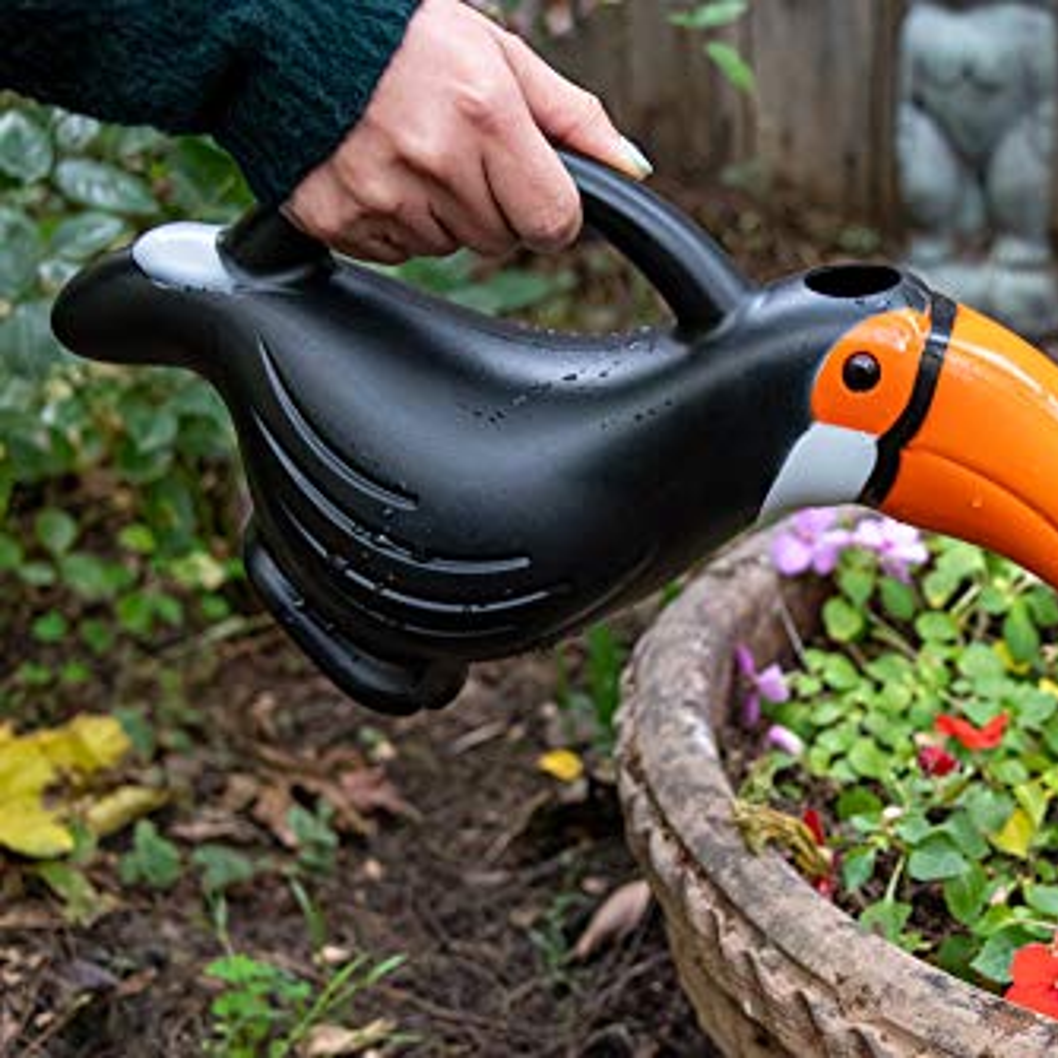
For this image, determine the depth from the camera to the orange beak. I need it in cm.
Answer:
93.2 cm.
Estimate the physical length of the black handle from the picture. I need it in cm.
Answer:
16.5 cm.
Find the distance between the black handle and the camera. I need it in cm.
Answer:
92.3 cm.
